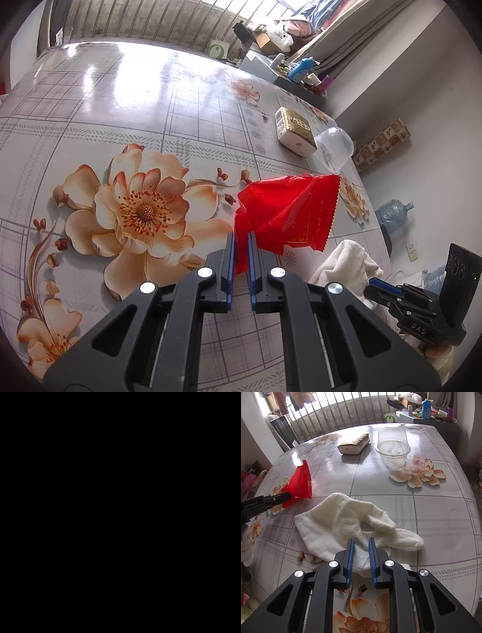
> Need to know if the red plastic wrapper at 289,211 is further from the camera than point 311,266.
no
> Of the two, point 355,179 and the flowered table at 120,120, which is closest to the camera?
the flowered table at 120,120
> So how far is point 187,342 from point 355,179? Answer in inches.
16.3 in
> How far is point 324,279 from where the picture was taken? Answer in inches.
5.8 in
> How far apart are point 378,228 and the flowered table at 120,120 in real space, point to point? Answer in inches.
18.0 in
